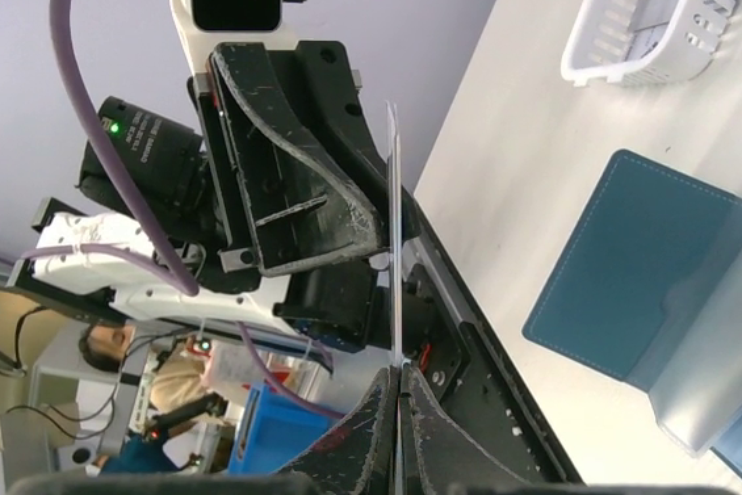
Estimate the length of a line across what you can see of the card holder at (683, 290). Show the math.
Physical span ≈ 10.0 cm
Edge pixels: (642, 389), (740, 199)
Apparent span = √((740 − 642)² + (389 − 199)²) = 214 px
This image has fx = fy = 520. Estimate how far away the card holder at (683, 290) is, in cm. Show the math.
Distance = focal length × physical span / apparent span = 520 × 10.0 / 214 = 24.3 cm
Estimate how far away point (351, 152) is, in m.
0.202
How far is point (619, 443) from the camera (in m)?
0.281
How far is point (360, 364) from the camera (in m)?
0.738
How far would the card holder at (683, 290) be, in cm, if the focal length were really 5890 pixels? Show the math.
Distance = focal length × physical span / apparent span = 5890 × 10.0 / 214 = 275.2 cm
